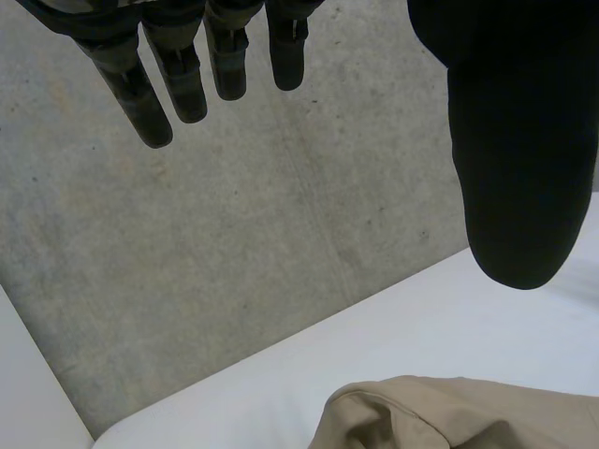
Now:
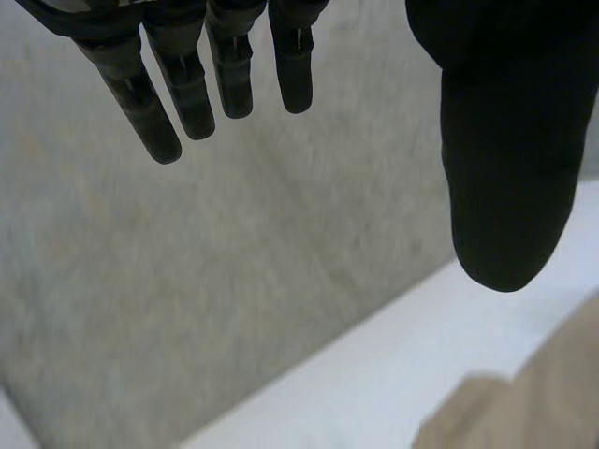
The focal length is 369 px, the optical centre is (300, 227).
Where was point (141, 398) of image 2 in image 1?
[151, 345]
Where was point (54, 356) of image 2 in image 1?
[73, 299]
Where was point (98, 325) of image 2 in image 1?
[115, 275]
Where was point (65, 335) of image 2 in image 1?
[83, 280]
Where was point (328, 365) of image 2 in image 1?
[327, 337]
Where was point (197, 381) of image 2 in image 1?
[203, 335]
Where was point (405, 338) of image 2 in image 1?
[403, 324]
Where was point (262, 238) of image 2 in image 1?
[279, 209]
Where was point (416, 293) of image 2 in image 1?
[418, 279]
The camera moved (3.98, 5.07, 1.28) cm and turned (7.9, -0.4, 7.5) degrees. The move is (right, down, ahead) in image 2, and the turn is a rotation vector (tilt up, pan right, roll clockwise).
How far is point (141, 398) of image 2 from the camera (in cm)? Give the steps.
Match in image 1: (151, 345)
Lens distortion: small
Without the rotation = (151, 345) rotated by (-7.9, 0.4, -7.5) degrees = (166, 423)
Disparity in x = 166 - 141 = 25 px
Pixels from centre = 166 - 300 = -134 px
Depth = (focal length * move right - pixels from centre * move ahead) / disparity = (369 * 3.98 - (-134) * 1.28) / 25 = (1468.62 - (-171.52)) / 25 = 1640.14 / 25 = 65.6 cm
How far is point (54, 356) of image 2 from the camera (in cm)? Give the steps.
Match in image 1: (73, 299)
Lens distortion: small
Without the rotation = (73, 299) rotated by (-7.9, 0.4, -7.5) degrees = (82, 384)
Disparity in x = 82 - 54 = 28 px
Pixels from centre = 82 - 300 = -218 px
Depth = (focal length * move right - pixels from centre * move ahead) / disparity = (369 * 3.98 - (-218) * 1.28) / 28 = (1468.62 - (-279.04)) / 28 = 1747.66 / 28 = 62.4 cm
